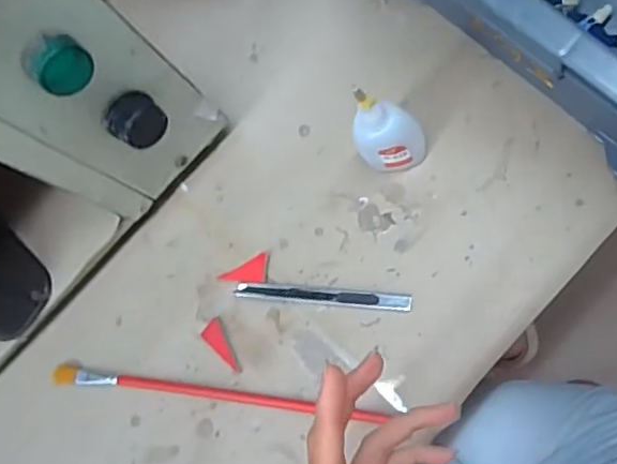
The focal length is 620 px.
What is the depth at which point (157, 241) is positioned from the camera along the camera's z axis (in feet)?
1.627

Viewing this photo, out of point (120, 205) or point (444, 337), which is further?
point (120, 205)

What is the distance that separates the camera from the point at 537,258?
1.338 feet

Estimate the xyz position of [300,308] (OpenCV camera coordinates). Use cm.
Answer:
(-0.2, 5.5, 45.4)

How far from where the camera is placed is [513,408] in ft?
1.814

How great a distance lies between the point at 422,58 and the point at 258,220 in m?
0.170

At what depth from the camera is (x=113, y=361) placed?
497 mm

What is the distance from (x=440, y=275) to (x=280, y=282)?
11.6cm

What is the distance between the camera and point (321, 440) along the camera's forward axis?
27.1 centimetres

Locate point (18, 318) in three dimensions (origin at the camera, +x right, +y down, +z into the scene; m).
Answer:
(-0.192, 0.062, 0.476)

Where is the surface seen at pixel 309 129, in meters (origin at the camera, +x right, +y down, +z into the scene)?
(0.005, -0.075, 0.480)

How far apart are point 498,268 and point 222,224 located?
0.672 ft

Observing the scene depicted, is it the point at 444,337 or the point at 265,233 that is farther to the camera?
the point at 265,233

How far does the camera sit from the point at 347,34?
0.481m

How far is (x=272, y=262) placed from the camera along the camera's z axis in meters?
0.465

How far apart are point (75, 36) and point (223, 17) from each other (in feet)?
0.574

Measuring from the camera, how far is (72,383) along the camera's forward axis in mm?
493

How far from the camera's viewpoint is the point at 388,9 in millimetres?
473

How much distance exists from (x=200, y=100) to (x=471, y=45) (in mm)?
194

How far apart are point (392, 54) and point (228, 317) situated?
22.9 centimetres
